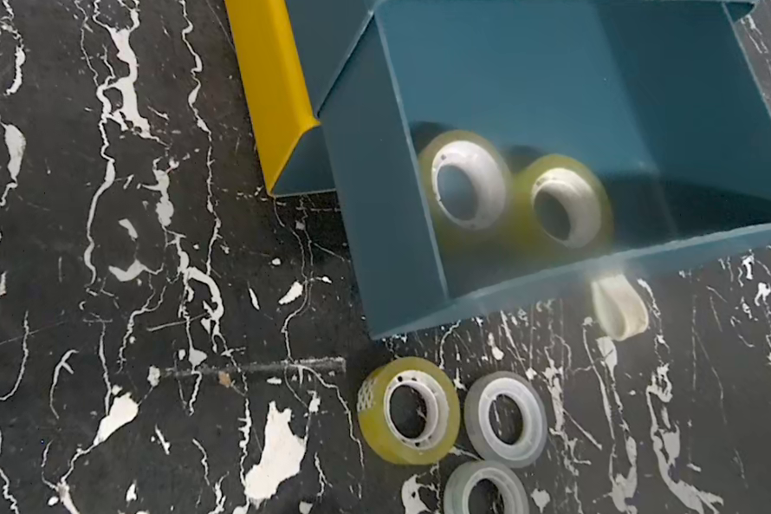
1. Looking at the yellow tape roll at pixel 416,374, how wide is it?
about 5.2 centimetres
